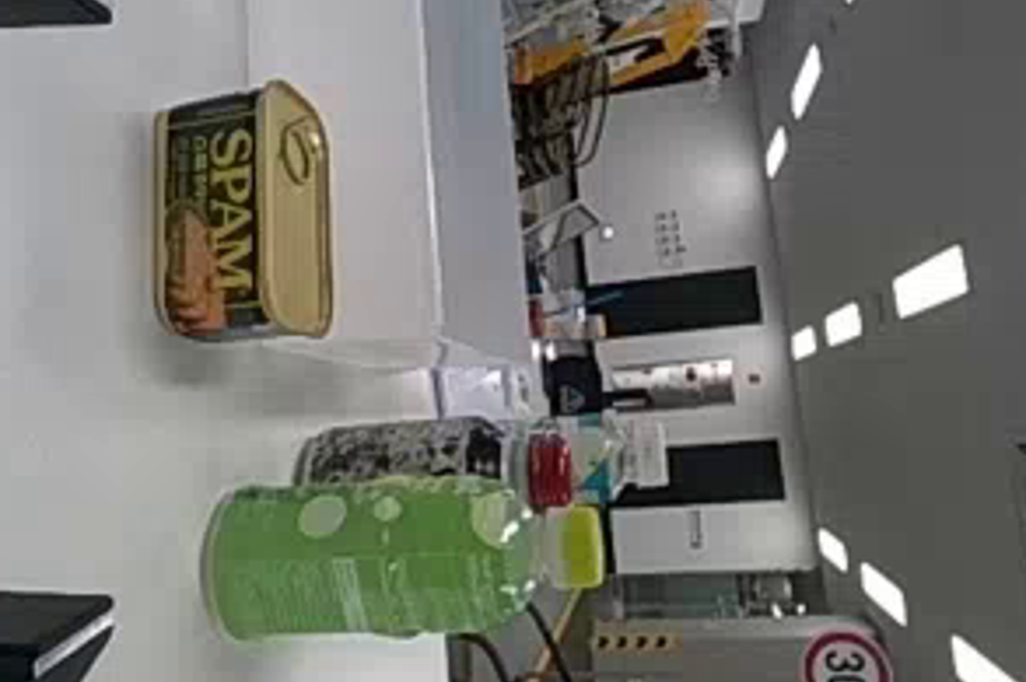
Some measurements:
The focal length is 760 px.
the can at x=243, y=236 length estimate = 10 centimeters.
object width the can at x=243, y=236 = 7 centimeters.
